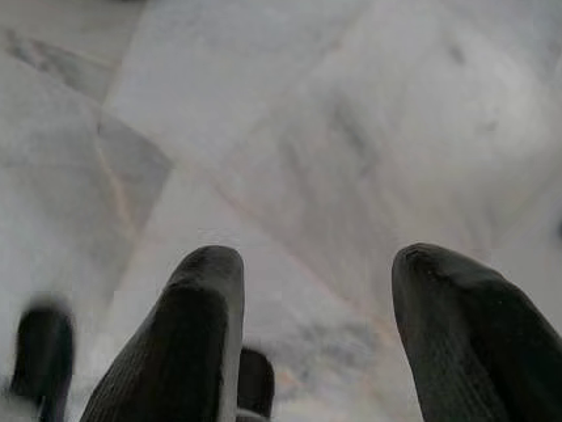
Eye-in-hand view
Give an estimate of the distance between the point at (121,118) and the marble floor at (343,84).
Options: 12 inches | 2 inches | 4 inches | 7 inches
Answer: 12 inches
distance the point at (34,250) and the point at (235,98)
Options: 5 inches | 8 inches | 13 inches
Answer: 13 inches
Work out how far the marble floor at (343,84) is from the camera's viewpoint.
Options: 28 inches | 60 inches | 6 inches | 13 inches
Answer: 28 inches
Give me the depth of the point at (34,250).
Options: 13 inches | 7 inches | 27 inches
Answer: 27 inches
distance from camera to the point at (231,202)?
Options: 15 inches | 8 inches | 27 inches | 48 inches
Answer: 27 inches
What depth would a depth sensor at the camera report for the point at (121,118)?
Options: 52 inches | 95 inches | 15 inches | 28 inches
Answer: 28 inches
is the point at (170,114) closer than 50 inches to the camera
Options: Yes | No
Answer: Yes
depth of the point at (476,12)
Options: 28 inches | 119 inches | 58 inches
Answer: 28 inches
